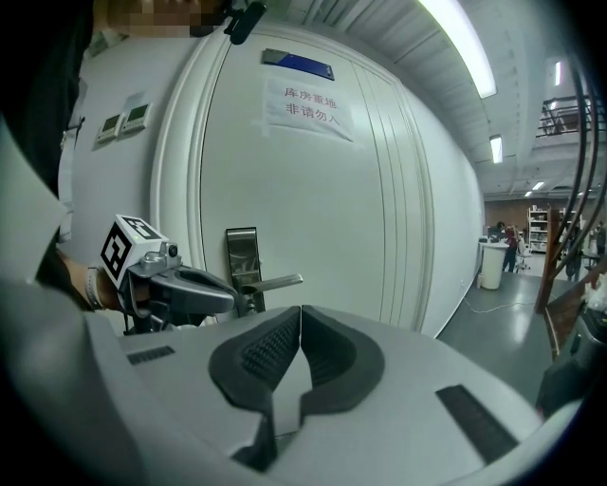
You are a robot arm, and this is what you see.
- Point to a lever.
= (278, 282)
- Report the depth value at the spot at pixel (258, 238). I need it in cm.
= 33.8
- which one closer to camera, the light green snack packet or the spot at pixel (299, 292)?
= can't see any light green snack packet
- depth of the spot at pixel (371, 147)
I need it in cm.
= 45.6
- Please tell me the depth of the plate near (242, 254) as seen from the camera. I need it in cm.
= 31.5
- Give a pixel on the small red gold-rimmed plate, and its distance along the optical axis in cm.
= not found
